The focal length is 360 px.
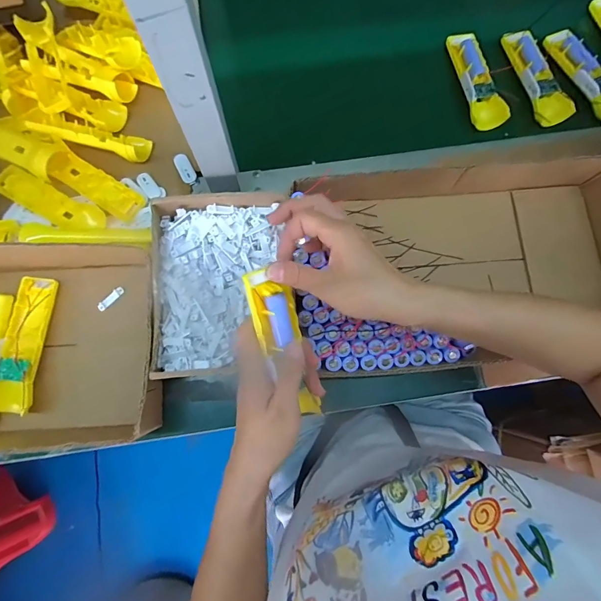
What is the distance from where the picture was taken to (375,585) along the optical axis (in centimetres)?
25.5

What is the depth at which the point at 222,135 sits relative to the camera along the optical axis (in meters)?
0.370

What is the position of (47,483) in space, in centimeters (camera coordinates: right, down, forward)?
(-77.4, 55.5, 111.9)

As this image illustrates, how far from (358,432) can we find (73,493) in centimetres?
105.0

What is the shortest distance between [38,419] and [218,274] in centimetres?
28.2

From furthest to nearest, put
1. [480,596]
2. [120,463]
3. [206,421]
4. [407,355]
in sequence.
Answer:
[120,463] > [206,421] > [407,355] > [480,596]

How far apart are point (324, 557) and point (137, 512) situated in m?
0.943

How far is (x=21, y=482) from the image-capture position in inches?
43.42

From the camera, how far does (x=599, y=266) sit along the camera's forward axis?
1.593ft

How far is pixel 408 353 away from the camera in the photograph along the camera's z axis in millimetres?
412

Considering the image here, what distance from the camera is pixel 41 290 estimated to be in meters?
0.446

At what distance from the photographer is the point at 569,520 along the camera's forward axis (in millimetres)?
239

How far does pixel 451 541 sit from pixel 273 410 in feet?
0.511

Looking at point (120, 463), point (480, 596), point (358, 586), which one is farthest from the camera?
point (120, 463)

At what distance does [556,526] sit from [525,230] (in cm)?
37.6

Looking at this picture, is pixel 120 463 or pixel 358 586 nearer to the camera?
pixel 358 586

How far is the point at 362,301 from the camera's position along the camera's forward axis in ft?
1.003

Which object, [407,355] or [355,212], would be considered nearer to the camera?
[407,355]

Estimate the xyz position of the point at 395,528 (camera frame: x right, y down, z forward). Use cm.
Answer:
(7.1, 17.2, 28.4)

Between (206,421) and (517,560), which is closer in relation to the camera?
(517,560)

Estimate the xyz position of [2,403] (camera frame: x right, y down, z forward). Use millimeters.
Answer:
(-364, 124, 441)

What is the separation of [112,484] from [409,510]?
0.956 meters

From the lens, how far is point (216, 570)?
317 millimetres
